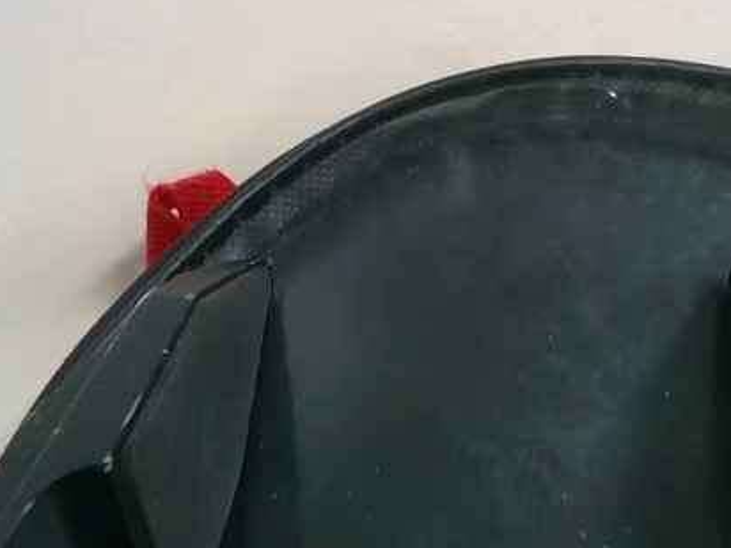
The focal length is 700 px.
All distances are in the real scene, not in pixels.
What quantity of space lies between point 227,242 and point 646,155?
69mm

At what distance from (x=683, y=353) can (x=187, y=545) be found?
7.0cm

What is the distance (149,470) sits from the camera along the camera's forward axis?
6.5cm

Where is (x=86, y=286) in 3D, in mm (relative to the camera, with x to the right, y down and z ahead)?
(-45, 2, 121)

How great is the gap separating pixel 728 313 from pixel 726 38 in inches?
2.60

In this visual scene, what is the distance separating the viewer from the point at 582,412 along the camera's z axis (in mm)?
96

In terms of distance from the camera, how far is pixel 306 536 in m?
0.091

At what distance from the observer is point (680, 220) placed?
4.23 inches

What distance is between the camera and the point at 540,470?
93 millimetres

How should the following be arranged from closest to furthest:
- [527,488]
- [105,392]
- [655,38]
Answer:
[105,392]
[527,488]
[655,38]

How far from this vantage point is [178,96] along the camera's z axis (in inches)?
5.44

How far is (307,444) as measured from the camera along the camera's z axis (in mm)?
97

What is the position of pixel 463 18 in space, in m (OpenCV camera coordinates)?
(0.020, -0.054, 0.142)

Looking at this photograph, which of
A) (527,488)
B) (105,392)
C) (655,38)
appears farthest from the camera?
(655,38)

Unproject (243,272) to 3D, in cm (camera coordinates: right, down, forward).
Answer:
(-1.6, 0.0, 9.7)

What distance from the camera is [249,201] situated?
110 mm

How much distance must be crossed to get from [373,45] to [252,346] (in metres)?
0.074

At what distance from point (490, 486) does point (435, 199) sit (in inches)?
1.77

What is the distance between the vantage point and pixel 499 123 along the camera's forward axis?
11.7 cm

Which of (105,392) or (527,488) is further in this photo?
(527,488)

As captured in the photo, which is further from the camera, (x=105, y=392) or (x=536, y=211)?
(x=536, y=211)

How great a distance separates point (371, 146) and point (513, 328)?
3.8cm

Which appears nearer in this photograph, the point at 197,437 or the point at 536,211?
the point at 197,437
